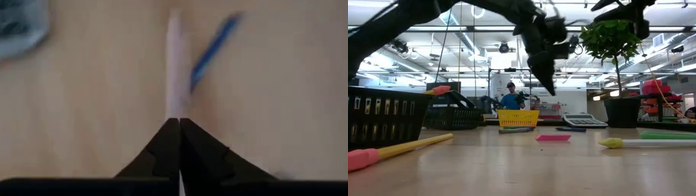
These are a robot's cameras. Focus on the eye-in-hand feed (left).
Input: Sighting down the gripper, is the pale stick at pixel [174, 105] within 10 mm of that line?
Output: No.
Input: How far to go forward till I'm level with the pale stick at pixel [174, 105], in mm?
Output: 88 mm forward.
